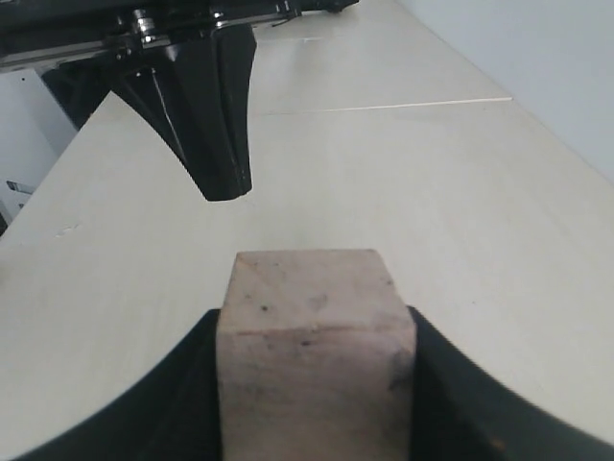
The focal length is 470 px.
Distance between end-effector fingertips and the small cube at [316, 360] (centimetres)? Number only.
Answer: 3.3
